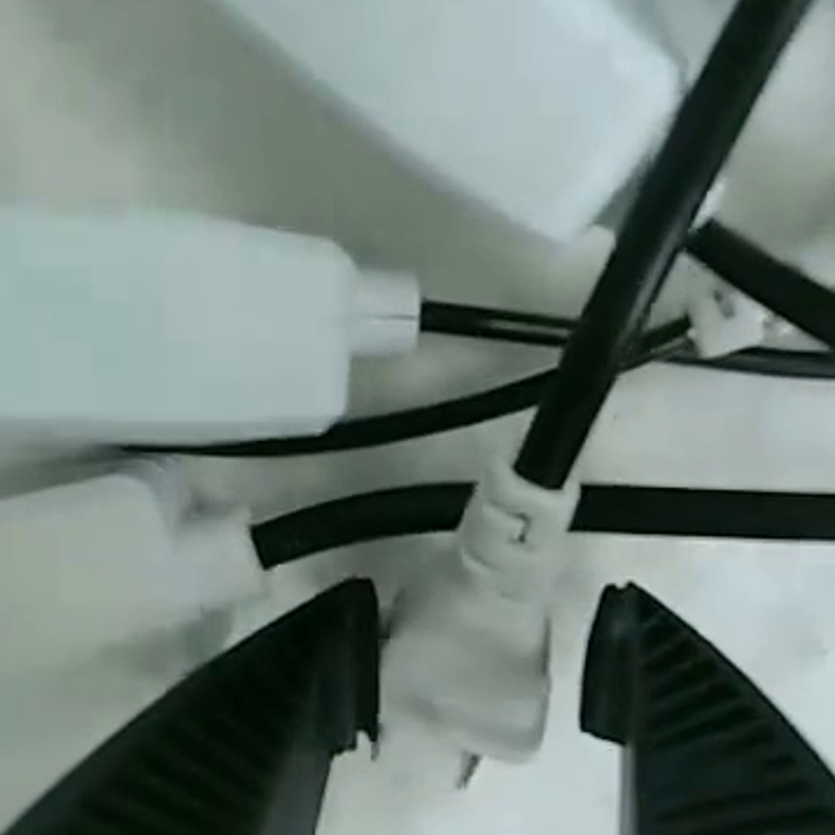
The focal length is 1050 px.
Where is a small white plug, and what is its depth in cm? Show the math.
Pixel: (460, 670)
Opposite edges: (393, 608), (551, 629)
Apparent size = sqrt((551 - 393)^2 + (629 - 608)^2) = 159 px
Actual size ≈ 1.9 cm
Depth = focal length * actual size / apparent size = 1050 * 1.9 / 159 = 12.5 cm
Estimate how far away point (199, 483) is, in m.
0.13
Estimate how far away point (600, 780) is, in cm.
14.0
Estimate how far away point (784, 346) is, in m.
0.12
